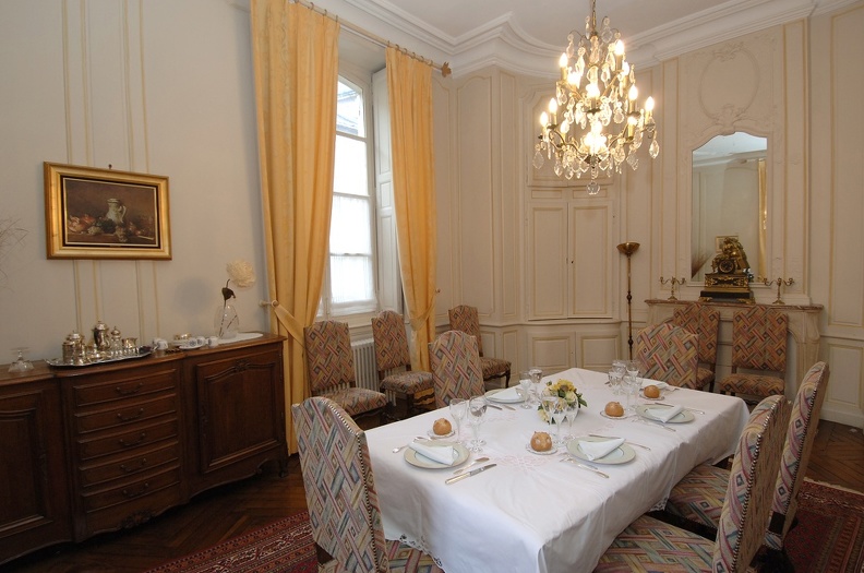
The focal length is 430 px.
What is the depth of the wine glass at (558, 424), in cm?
187.2
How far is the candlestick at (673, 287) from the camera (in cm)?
472.2
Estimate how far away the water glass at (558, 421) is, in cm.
187.2
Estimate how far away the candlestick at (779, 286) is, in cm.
407.1
